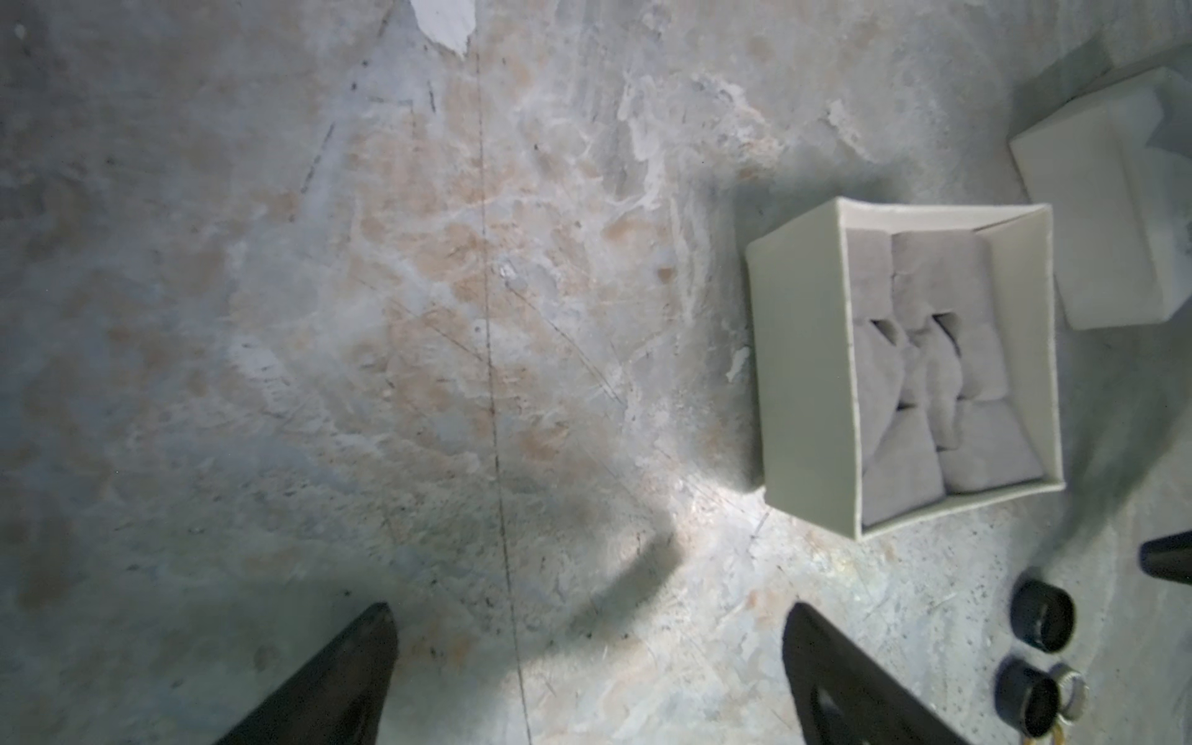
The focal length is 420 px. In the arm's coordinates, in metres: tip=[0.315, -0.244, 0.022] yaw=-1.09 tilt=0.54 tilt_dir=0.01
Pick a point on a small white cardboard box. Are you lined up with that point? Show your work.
Small white cardboard box: at (796, 259)
Where the gripper would land: (574, 586)
Gap right in the picture ≈ 0.051 m
Gap up in the picture ≈ 0.077 m
Picture right, in the arm's axes = (cos(yaw), sin(yaw)) = (cos(-1.09), sin(-1.09)) = (0.462, -0.887)
Picture up, in the arm's axes = (-sin(yaw), cos(yaw)) = (0.887, 0.462)
Move = gap right × picture right + gap up × picture up = 0.051 × (0.462, -0.887) + 0.077 × (0.887, 0.462) = (0.092, -0.010) m
Goal = tip + move = (0.315, -0.244) + (0.092, -0.010) = (0.407, -0.254) m
Distance to move = √(0.092² + (-0.010)²) = 0.093 m
Lined up (within 0.02 m)? 0.093 ≥ 0.02, so no
